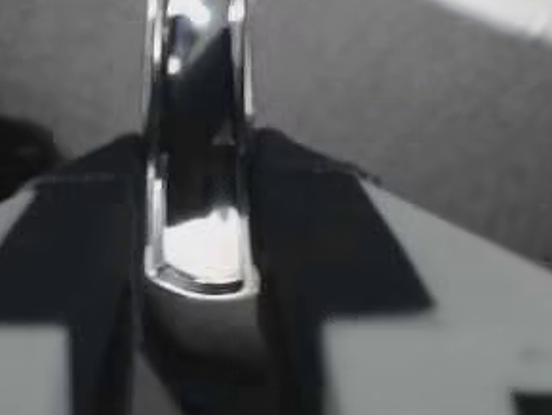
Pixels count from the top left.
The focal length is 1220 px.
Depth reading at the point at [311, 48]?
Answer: Its depth is about 24.0 cm.
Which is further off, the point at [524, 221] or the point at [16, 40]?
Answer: The point at [524, 221] is the farther one.
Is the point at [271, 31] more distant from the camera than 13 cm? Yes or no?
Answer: Yes.
